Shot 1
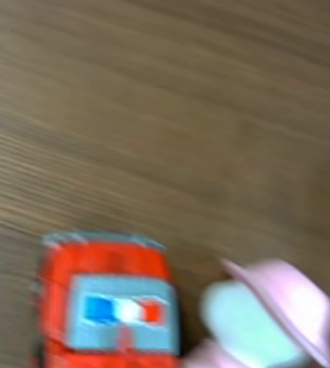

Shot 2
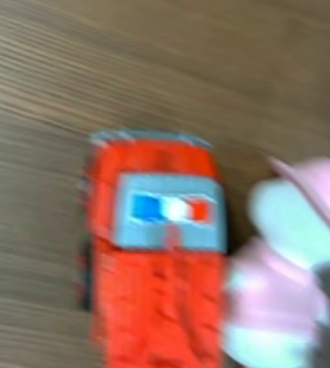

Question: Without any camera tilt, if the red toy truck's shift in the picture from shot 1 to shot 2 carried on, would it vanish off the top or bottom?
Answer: top

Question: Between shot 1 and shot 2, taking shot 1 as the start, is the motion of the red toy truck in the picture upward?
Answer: yes

